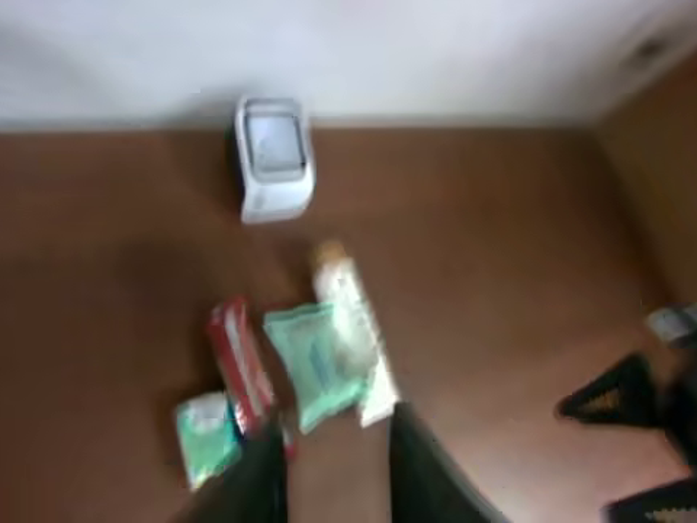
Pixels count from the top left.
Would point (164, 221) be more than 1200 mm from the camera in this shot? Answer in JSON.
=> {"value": false}
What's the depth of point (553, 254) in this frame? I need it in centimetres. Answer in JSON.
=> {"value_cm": 83.2}
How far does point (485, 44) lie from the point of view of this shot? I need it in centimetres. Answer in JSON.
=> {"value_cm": 65.6}
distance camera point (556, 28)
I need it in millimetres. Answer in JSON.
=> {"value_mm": 676}
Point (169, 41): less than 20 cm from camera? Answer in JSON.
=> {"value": false}
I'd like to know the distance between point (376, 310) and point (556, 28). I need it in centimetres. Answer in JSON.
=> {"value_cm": 48.0}
